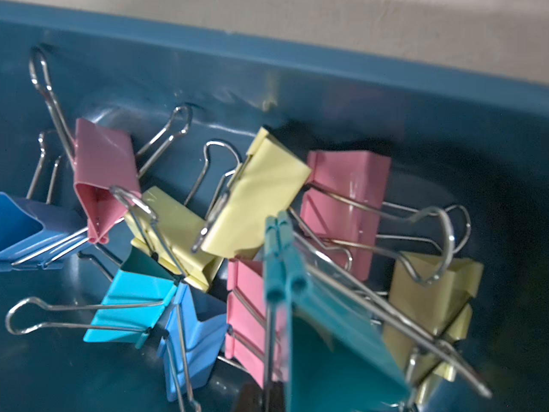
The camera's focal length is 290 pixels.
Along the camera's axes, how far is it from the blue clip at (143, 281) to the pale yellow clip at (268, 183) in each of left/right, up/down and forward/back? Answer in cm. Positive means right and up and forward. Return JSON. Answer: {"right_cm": 6.5, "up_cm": 4.2, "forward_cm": -3.5}
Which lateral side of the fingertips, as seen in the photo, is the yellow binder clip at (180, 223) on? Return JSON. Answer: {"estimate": "left"}
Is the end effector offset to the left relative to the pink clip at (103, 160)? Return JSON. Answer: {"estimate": false}
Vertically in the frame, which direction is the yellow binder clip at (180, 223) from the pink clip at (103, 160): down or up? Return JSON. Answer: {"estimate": "down"}
